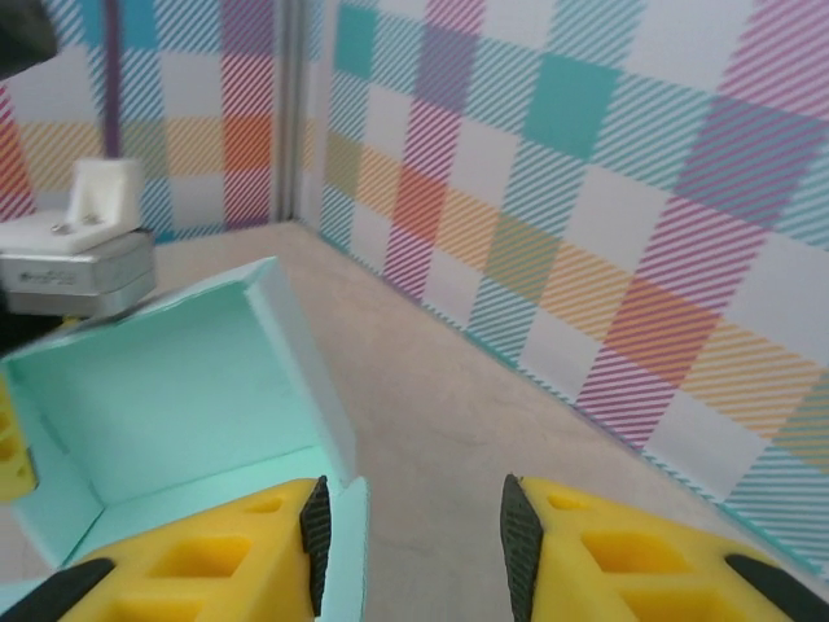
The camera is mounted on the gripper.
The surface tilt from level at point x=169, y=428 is 83 degrees.
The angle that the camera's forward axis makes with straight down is 58 degrees.
